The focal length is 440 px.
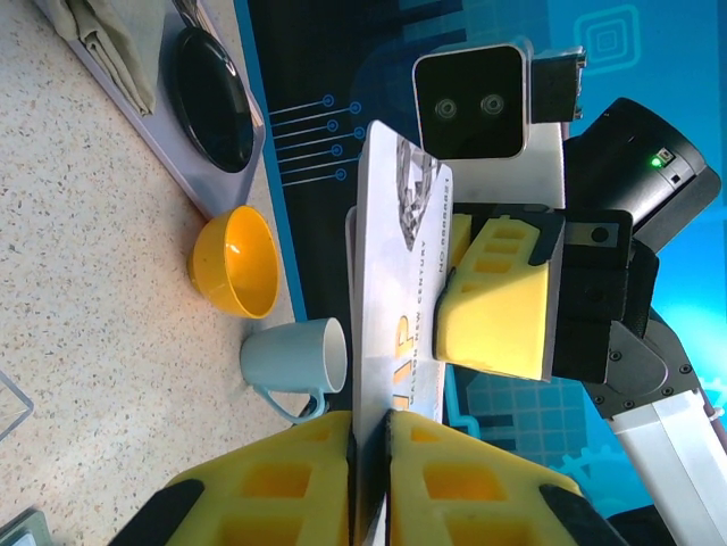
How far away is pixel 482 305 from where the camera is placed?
118 mm

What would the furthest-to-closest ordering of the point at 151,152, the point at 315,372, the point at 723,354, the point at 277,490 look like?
1. the point at 723,354
2. the point at 315,372
3. the point at 151,152
4. the point at 277,490

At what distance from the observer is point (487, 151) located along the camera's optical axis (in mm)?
177

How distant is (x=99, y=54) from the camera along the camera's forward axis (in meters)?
0.318

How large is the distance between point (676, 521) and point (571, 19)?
1.893 ft

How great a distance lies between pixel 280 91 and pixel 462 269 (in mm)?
639

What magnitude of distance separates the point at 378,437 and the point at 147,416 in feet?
1.084

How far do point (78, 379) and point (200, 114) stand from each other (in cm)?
28.1

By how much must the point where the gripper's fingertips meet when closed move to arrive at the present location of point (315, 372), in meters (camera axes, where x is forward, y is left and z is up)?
(0.368, 0.052, -0.070)

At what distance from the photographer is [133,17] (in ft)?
1.148

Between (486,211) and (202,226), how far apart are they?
35.8cm

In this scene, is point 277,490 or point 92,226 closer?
point 277,490

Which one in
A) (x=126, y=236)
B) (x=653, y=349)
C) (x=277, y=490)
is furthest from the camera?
(x=126, y=236)

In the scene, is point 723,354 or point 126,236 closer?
point 126,236

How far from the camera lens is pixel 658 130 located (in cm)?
21.3

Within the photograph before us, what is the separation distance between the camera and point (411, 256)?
0.325 feet

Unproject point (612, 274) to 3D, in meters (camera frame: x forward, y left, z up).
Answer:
(0.168, -0.095, -0.001)

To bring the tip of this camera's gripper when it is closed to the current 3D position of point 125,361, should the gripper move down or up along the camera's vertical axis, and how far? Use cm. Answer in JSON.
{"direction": "down", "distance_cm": 3.4}

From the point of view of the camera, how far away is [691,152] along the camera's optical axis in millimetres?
213

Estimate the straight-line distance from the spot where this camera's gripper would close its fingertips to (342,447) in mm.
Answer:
22

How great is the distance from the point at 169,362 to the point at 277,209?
0.350m

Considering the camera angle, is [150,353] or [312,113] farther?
[312,113]

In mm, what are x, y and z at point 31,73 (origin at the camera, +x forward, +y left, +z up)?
(290, 220, 132)

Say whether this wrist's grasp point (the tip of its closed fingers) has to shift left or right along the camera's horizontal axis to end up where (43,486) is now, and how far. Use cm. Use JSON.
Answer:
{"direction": "left", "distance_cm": 19.3}

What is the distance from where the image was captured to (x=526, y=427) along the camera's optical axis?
0.699 meters

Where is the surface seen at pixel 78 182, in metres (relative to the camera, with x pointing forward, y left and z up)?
(0.315, 0.204, 0.064)

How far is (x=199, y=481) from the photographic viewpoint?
0.062 metres
